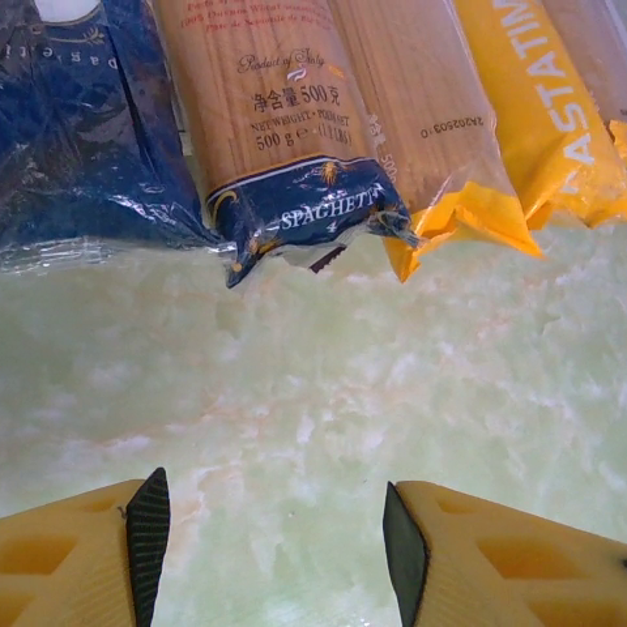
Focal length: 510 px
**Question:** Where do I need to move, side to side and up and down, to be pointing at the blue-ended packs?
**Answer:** To center the blue-ended packs on the tool axis, the gripper moves 0.6 centimetres right and 3.8 centimetres up.

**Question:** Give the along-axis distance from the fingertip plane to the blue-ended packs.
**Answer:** Counting only the direction the gripper points, the blue-ended packs is ahead of the jaw tips by 10.8 centimetres.

